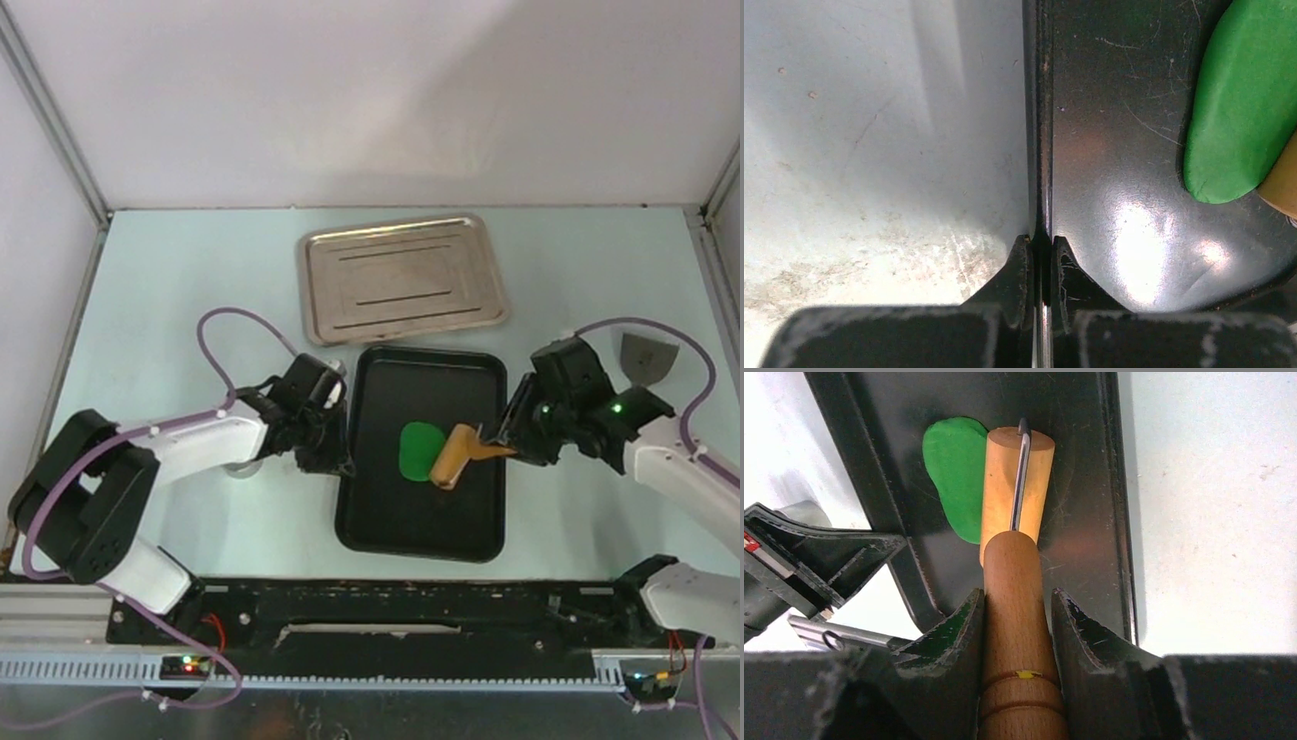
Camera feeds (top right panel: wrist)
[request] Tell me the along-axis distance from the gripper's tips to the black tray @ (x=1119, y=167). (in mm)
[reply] About 25 mm along the axis.
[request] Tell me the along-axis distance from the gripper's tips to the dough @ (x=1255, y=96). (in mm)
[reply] About 52 mm along the axis.
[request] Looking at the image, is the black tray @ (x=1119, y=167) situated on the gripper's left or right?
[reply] I'm going with right.
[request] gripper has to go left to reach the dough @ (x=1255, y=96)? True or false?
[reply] False.
